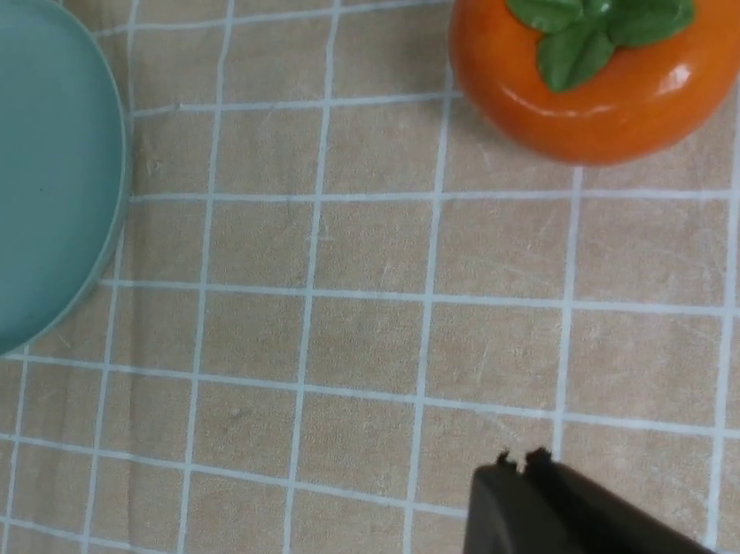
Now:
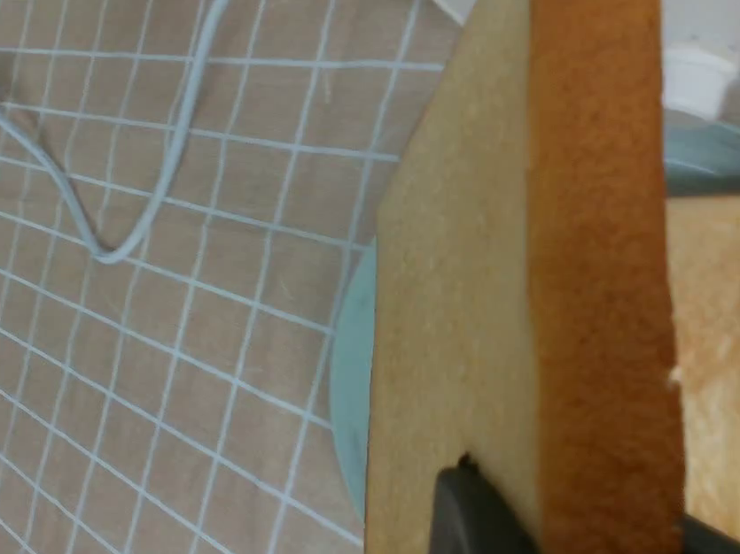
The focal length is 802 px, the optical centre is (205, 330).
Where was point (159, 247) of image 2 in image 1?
out of view
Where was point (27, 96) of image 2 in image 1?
out of view
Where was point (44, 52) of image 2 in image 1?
out of view
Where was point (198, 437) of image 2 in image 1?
out of view
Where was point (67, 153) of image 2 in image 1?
out of view
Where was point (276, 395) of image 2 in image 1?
out of view
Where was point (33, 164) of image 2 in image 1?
out of view
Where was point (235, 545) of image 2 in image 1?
out of view
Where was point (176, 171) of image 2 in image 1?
out of view
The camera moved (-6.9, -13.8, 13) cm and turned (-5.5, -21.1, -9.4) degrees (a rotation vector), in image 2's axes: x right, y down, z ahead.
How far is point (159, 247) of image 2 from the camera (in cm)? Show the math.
In image 1: out of view, so can't triangulate
Estimated depth ≈ 45.9 cm
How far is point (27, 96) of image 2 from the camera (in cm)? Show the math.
In image 1: out of view, so can't triangulate
Estimated depth ≈ 57.9 cm
